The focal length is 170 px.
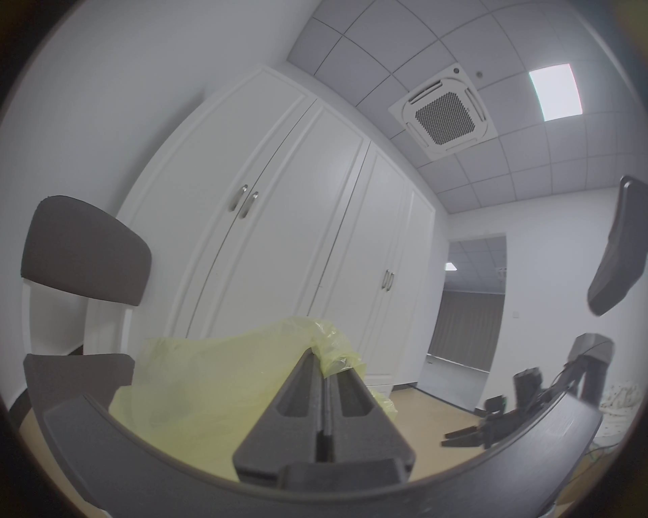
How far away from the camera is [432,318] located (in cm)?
225.8

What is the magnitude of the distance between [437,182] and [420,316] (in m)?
1.937

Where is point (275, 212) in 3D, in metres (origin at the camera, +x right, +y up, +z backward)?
(-0.180, 0.173, -0.632)

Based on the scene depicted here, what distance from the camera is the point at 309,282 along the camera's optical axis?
693 mm

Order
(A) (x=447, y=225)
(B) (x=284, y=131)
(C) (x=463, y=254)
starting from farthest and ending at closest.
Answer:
(C) (x=463, y=254)
(A) (x=447, y=225)
(B) (x=284, y=131)

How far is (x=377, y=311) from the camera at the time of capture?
881mm

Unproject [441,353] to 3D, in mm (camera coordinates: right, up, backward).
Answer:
(4487, -3592, -5371)

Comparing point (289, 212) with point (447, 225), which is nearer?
point (289, 212)

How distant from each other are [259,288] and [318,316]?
27.0cm

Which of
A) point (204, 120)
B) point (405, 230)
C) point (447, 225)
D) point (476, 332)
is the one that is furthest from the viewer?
point (476, 332)

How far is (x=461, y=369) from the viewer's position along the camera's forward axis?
4.233 m

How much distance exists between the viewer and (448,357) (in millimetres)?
5090

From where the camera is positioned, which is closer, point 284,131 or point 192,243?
point 192,243

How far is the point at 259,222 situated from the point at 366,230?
20.00 inches

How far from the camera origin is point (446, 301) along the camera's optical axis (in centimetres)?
605.0

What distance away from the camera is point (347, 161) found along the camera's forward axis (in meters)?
0.816

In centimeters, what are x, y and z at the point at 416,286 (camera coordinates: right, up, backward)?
(61.8, -18.5, -107.4)

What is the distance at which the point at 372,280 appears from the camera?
2.845ft

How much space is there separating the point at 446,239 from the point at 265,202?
9.815 ft

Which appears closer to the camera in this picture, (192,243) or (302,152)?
(192,243)

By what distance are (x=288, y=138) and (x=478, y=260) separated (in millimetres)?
4888

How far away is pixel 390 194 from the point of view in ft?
3.176

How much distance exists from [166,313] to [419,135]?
2570mm
